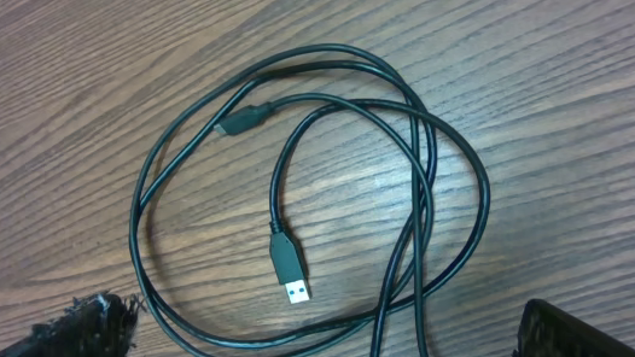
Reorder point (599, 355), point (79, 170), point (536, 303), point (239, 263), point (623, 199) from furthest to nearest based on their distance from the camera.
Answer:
point (79, 170) → point (239, 263) → point (623, 199) → point (536, 303) → point (599, 355)

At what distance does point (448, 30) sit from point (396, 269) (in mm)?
133

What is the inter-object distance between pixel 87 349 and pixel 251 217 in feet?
0.530

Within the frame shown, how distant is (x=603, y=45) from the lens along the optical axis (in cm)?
18.7

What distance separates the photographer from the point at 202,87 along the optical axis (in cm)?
25.7

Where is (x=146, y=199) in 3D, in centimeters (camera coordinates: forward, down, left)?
(25.7, 1.4, 11.0)

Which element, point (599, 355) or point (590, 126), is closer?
point (599, 355)

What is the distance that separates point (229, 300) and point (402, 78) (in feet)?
0.539

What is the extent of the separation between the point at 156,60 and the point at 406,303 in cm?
22.4

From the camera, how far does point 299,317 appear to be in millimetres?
223

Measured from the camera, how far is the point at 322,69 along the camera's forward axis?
0.762 feet

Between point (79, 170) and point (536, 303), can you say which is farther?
point (79, 170)

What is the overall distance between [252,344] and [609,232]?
0.636ft

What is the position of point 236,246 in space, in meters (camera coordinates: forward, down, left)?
(0.239, 0.041, 0.049)

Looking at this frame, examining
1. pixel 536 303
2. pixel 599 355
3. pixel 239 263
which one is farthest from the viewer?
pixel 239 263

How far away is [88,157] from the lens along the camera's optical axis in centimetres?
28.1

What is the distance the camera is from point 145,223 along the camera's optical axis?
0.260 metres

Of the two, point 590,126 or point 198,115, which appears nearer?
point 590,126

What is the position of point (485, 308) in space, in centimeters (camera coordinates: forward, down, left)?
(19.3, 6.5, -8.5)

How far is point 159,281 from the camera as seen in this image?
25.3cm

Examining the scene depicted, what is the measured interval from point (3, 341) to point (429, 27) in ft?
1.180

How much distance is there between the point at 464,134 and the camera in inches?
8.02

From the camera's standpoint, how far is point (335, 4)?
0.765 ft
